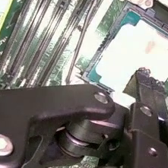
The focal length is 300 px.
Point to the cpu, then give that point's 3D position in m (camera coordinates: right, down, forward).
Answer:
(145, 55), at (0.039, -0.018, 0.188)

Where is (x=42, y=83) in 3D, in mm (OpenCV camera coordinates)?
(-28, 0, 213)

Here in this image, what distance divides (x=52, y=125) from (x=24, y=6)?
11.2 centimetres

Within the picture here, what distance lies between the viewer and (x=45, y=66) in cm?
20.6

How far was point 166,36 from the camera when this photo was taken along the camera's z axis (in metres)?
0.182

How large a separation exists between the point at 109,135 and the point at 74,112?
0.019m

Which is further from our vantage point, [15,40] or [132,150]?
[15,40]

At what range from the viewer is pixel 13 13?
174mm

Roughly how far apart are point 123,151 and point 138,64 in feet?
0.342

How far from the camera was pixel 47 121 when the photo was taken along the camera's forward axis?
0.303ft

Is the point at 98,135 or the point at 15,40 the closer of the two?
the point at 98,135

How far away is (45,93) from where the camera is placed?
0.099 meters

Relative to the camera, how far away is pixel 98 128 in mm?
107

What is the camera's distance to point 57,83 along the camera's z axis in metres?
0.212

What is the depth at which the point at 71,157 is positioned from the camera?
109 millimetres

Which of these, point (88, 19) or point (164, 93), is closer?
point (164, 93)

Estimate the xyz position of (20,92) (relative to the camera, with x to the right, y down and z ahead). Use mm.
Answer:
(-19, 3, 94)
